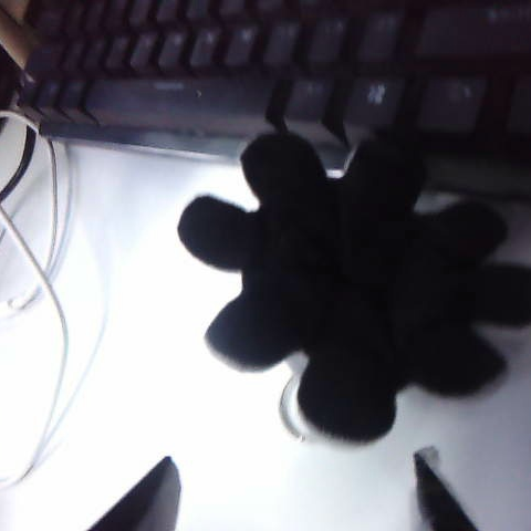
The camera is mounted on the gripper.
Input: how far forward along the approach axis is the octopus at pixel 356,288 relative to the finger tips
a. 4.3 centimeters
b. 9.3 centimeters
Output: a. 4.3 centimeters
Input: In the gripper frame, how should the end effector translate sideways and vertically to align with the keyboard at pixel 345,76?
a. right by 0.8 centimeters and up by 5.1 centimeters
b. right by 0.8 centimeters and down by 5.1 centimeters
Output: a. right by 0.8 centimeters and up by 5.1 centimeters
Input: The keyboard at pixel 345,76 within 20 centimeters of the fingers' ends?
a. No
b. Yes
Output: b. Yes
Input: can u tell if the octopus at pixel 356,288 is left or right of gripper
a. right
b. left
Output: a. right
